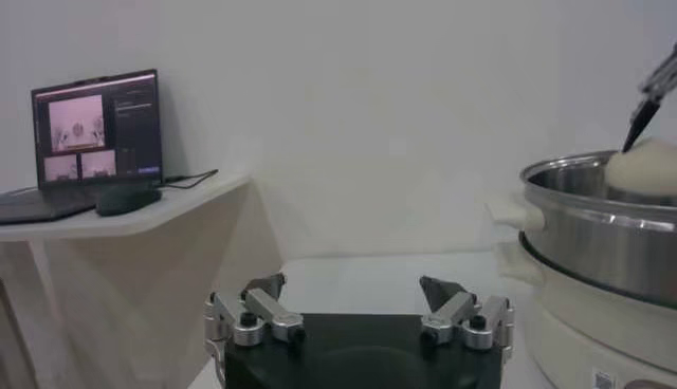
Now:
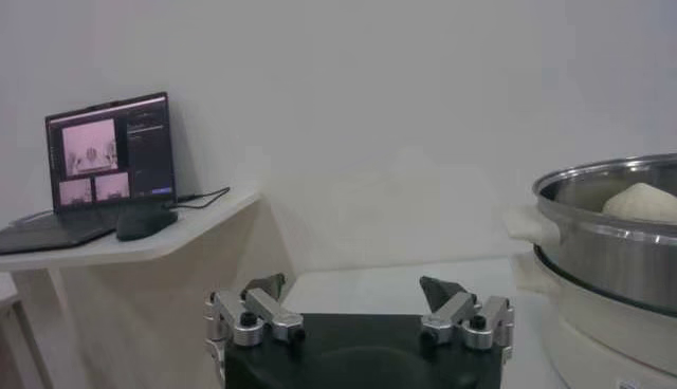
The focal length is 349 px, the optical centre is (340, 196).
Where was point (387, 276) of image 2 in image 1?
[374, 264]
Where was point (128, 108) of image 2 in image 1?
[116, 84]
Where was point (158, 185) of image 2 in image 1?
[145, 164]
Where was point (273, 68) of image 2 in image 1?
[266, 48]
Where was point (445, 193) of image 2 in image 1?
[436, 183]
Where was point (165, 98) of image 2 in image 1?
[154, 76]
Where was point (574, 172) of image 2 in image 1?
[564, 162]
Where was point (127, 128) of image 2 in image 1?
[115, 105]
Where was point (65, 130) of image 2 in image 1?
[51, 105]
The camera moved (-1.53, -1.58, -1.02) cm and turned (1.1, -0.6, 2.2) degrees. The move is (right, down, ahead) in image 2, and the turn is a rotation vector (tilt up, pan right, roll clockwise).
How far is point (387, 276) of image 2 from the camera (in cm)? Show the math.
In image 1: (374, 264)
Lens distortion: small
Corrected for the turn = (374, 264) rotated by (-1.1, 0.6, -2.2) degrees = (381, 270)
Parallax in x = 381 − 387 = -6 px, too small to triangulate
Depth by eye ≈ 72.0 cm
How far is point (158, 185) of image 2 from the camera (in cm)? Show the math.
In image 1: (145, 164)
Lens distortion: small
Corrected for the turn = (145, 164) rotated by (-1.1, 0.6, -2.2) degrees = (149, 178)
Parallax in x = 149 − 158 = -9 px, too small to triangulate
Depth by eye ≈ 78.6 cm
